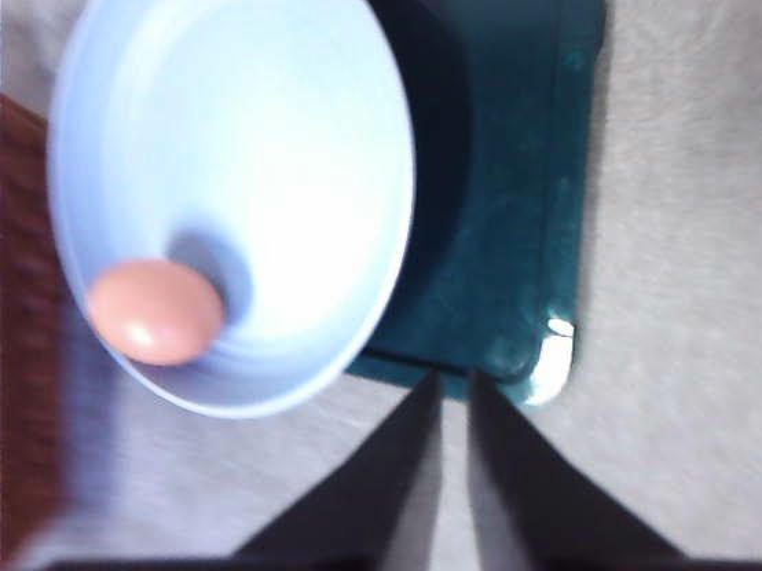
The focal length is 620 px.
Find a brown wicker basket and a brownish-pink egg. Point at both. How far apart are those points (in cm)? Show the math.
Brown wicker basket: pixel (25, 325), depth ≈ 32.4 cm
Brownish-pink egg: pixel (157, 313), depth ≈ 25.1 cm
Gap across the image ≈ 10.4 cm
Depth gap = 32.4 - 25.1 = 7.3 cm
Total distance = √(gap across the image² + depth gap²) = √(10.4² + 7.3²) = 12.7 cm
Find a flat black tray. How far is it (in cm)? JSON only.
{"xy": [510, 186], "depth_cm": 22.0}
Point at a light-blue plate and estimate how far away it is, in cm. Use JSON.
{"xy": [248, 119], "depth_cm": 26.8}
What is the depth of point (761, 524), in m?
0.20
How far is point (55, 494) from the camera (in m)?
0.35
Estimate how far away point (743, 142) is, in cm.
18.8
